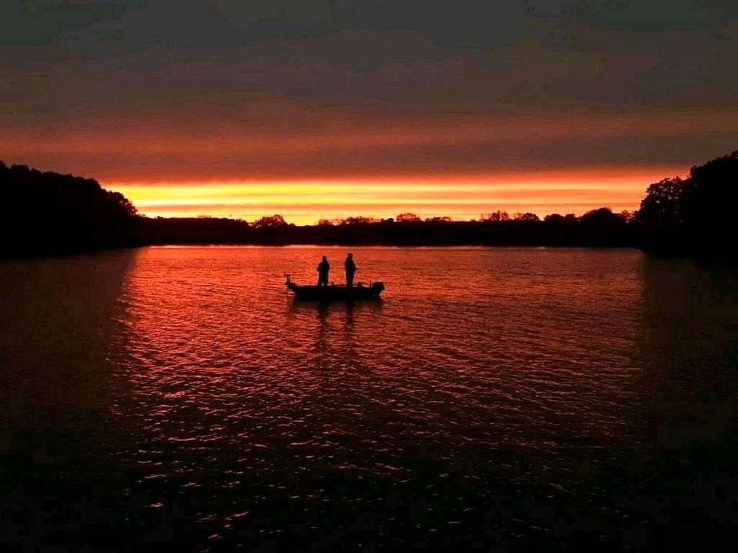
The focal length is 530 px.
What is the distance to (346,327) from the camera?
36094 mm

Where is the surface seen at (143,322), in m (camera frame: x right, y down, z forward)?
(-16.19, 3.28, 38.19)

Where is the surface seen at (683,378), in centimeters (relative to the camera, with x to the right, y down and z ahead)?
(1367, 442, 2311)

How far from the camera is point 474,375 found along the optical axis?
2327 cm

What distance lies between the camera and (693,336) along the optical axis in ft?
108

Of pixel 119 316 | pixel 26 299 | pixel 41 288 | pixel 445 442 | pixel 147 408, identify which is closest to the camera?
pixel 445 442

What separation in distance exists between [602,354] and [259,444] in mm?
19886

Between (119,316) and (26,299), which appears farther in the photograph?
(26,299)

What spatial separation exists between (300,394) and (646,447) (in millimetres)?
11722

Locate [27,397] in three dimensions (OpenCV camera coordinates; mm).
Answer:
(-12773, 4526, 19891)

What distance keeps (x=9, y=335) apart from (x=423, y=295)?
37.2m

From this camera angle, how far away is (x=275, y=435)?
632 inches

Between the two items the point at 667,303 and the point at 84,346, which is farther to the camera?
the point at 667,303

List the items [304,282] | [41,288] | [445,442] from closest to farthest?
[445,442] < [41,288] < [304,282]

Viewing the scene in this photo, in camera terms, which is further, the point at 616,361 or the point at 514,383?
the point at 616,361

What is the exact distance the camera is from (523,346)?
2978 centimetres

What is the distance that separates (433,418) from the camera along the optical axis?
17688 millimetres

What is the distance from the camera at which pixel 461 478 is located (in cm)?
1336

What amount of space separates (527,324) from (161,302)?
32.9 metres

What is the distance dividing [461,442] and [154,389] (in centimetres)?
1243

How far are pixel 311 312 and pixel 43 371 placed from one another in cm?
2218

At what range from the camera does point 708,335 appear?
1318 inches

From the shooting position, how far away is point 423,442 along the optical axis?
15594 mm
